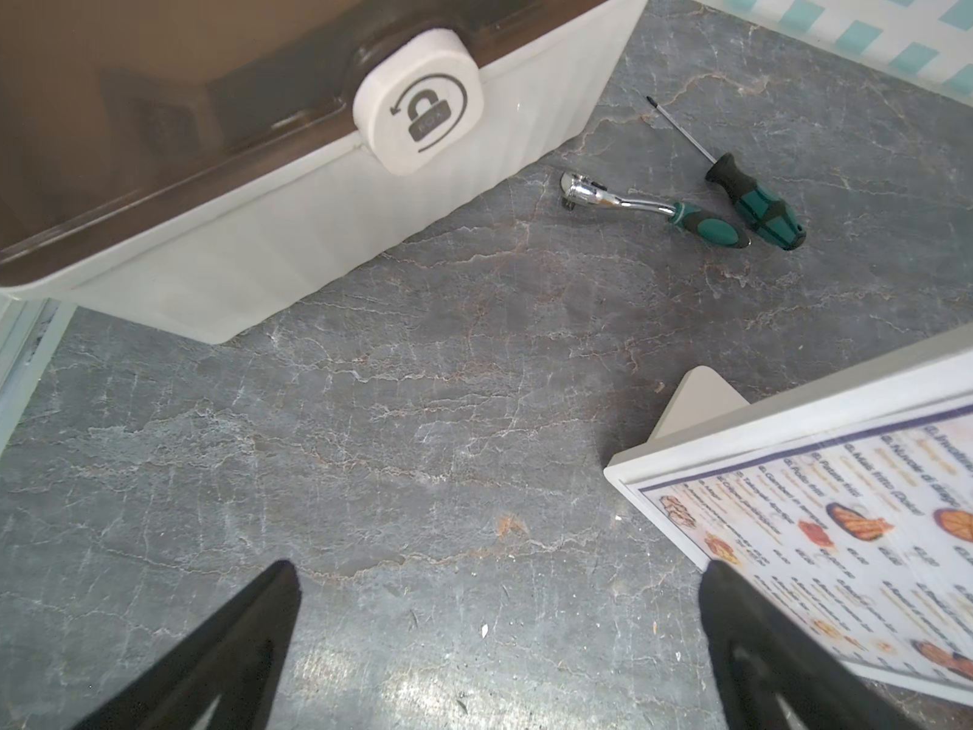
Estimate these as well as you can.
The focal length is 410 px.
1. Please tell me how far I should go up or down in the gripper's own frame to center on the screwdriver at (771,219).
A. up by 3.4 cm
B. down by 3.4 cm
A
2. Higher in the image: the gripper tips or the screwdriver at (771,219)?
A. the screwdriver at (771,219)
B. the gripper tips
A
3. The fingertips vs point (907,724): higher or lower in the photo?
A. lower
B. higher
B
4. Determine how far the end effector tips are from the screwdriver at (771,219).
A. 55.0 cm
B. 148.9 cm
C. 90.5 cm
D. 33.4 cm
D
